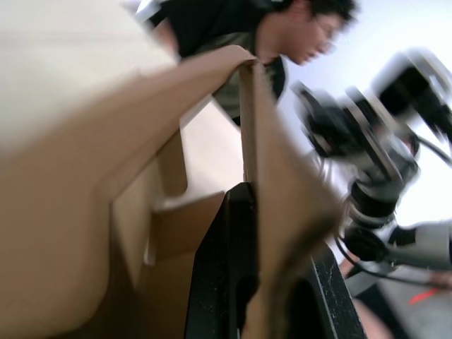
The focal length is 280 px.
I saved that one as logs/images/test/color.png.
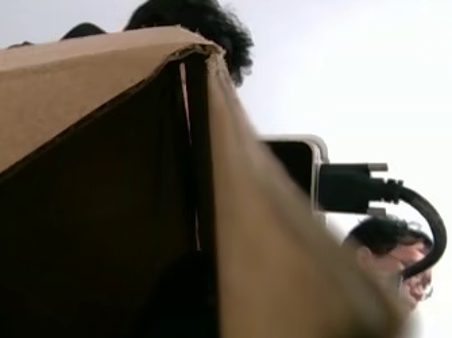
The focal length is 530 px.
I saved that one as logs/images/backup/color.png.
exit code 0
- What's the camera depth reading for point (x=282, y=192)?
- Close to 0.069 metres.
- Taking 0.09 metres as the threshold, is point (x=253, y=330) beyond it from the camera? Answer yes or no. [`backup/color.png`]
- No
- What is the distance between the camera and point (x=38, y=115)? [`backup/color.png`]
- About 0.057 metres.
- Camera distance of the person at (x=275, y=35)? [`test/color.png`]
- I'd say 0.937 metres.
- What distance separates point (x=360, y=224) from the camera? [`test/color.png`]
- It's roughly 0.397 metres from the lens.
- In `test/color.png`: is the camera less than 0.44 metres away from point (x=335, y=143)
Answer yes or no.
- Yes
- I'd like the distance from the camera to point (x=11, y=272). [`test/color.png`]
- Roughly 0.089 metres from the viewpoint.
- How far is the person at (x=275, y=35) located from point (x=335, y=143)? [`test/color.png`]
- roughly 0.809 metres
